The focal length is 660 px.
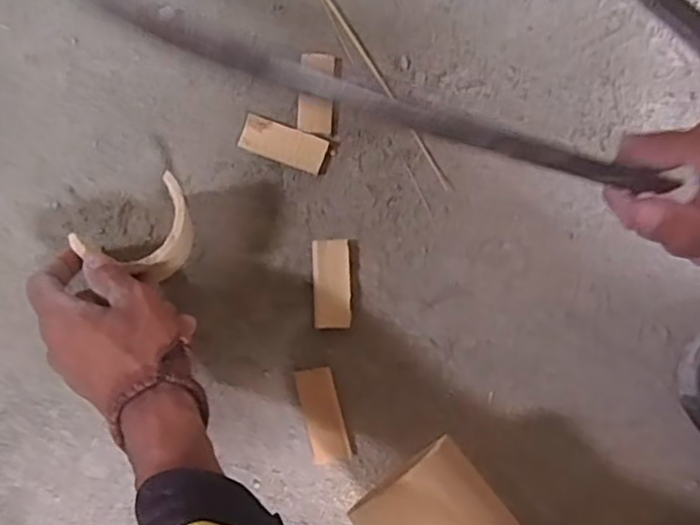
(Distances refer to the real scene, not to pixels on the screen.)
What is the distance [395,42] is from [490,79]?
0.08 metres

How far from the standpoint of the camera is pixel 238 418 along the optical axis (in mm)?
455

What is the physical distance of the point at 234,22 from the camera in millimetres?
509

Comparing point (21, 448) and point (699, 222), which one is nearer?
point (699, 222)

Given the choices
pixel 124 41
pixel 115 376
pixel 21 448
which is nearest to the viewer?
pixel 115 376

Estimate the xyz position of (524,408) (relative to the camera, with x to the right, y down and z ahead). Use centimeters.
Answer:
(12.3, 10.3, 47.5)

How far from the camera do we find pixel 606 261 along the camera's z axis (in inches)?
19.66

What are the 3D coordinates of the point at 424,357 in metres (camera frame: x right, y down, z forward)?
(0.053, 0.068, 0.475)

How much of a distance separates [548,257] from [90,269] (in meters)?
0.32

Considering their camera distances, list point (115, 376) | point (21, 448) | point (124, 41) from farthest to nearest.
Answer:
point (124, 41)
point (21, 448)
point (115, 376)

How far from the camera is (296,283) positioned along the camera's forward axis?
47.4 centimetres

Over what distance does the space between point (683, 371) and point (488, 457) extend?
0.485 feet

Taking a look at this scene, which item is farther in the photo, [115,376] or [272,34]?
[272,34]

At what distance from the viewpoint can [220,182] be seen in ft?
1.60

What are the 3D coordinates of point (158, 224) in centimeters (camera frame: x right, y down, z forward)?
(-14.1, -2.8, 47.6)

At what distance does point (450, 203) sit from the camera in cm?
50.0

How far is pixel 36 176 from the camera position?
1.550 ft

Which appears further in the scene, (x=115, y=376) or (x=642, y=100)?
(x=642, y=100)

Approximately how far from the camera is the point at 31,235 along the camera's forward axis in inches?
18.30

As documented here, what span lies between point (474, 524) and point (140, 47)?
1.334 ft

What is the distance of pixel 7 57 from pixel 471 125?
0.36 metres

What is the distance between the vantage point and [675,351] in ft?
1.59

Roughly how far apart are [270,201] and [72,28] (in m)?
0.21
